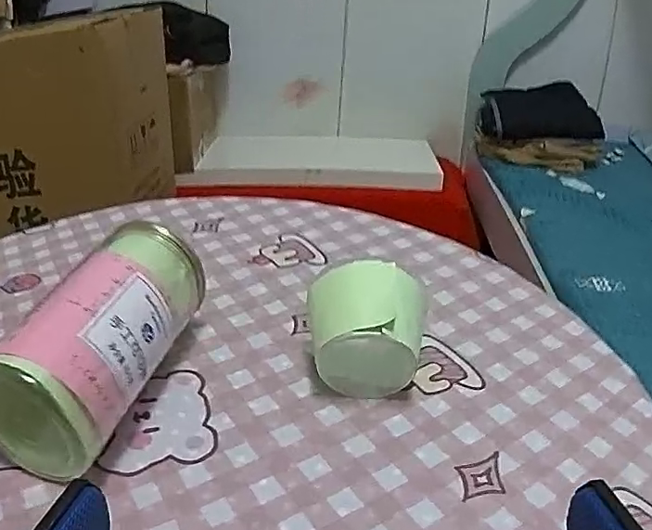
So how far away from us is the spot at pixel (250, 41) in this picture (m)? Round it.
1.55 meters
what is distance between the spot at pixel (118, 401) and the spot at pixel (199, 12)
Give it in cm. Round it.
138 centimeters
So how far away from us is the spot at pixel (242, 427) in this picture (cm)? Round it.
27 centimeters
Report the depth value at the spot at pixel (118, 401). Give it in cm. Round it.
23 centimeters
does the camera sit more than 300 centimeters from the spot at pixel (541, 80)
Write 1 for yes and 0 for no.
0
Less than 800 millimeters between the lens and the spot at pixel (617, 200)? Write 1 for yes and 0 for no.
0
